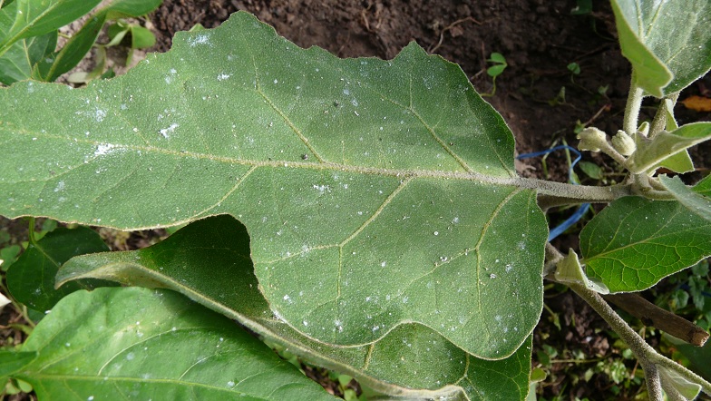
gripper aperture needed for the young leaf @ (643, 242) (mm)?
37 mm
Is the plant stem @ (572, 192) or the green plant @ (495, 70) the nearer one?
the plant stem
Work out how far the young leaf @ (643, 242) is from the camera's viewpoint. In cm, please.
35.0 cm
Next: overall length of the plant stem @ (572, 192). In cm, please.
4.9 cm
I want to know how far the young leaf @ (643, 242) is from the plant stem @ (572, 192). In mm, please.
35 mm
